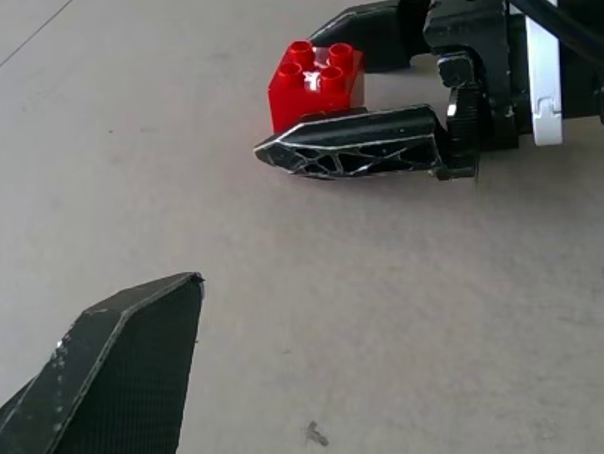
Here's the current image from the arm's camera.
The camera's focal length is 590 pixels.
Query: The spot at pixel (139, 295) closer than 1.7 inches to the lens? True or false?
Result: False.
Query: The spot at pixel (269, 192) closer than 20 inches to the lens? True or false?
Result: True.
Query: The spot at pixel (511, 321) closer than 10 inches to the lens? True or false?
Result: True.
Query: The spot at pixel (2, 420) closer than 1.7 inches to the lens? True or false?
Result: False.
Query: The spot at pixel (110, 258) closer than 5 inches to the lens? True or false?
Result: False.
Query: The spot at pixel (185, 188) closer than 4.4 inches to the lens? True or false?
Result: False.
